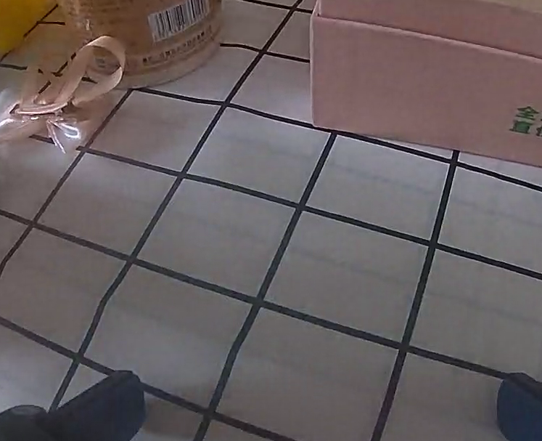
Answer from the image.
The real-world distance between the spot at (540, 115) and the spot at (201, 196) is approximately 12.6 centimetres.
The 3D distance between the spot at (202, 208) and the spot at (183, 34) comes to 8.1 centimetres.
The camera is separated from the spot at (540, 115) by 17.3 centimetres.
